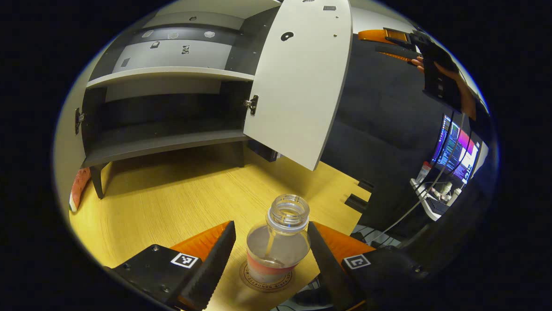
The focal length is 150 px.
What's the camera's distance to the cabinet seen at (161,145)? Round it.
24 centimeters
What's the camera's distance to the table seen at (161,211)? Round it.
22 centimeters
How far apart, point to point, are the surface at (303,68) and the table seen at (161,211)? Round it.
44 centimeters
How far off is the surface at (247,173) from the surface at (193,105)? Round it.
34 centimeters
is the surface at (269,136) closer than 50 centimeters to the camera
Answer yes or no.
yes
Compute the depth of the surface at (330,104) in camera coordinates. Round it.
23 centimeters
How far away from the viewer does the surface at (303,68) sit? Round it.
25 centimeters
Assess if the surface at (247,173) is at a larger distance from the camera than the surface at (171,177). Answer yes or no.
yes
